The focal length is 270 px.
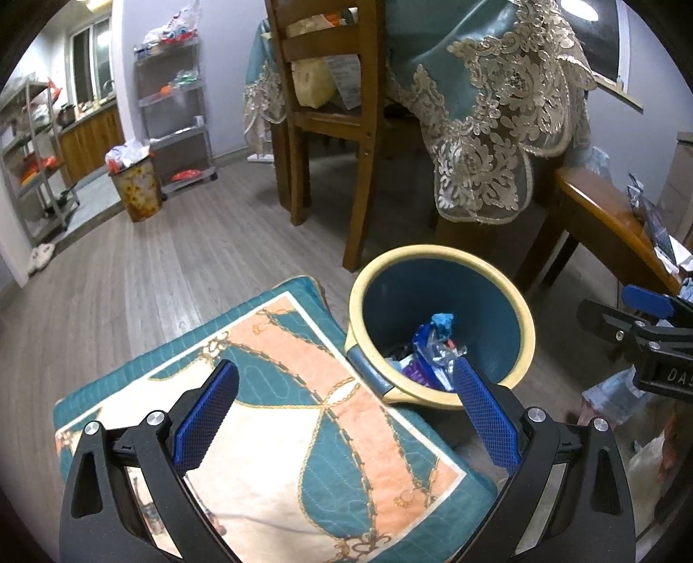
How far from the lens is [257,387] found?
0.28m

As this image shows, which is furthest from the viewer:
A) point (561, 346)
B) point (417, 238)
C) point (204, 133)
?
point (204, 133)

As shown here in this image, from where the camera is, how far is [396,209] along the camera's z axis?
1.00 m

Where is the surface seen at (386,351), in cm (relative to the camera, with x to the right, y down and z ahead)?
(8.2, 13.9, 54.6)

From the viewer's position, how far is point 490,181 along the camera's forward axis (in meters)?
0.35

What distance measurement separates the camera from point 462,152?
34.9 cm

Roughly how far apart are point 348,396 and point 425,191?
1.08m

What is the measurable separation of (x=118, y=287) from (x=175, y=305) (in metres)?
0.33

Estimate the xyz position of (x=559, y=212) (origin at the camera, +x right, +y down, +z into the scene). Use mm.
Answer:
(393, -136, 364)

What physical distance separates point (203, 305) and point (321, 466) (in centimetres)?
58.2

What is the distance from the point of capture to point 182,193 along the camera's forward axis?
115.3cm

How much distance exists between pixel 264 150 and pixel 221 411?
914mm

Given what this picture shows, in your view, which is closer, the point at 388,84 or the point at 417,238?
the point at 388,84

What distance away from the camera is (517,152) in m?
0.29

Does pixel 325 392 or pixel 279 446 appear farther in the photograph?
pixel 325 392

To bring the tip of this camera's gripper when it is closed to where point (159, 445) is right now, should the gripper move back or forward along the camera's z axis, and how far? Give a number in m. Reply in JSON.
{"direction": "back", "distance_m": 0.080}

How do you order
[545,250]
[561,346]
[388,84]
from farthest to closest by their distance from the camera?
[561,346]
[388,84]
[545,250]

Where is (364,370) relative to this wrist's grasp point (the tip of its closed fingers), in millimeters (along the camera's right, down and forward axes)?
(19, 58, 149)

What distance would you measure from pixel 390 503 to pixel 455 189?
454 millimetres

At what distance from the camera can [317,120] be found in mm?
567

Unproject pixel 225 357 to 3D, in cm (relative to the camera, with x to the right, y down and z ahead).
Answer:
(-15.4, 9.0, 30.5)

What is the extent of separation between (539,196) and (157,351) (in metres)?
1.70

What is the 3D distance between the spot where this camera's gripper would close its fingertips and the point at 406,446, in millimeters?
177

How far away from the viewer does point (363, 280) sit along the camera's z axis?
1.166 ft

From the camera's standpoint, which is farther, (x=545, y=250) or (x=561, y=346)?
(x=561, y=346)

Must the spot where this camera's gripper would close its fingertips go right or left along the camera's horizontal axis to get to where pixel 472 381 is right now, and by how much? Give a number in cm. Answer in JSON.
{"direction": "right", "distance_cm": 4.9}

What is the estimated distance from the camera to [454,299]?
445mm
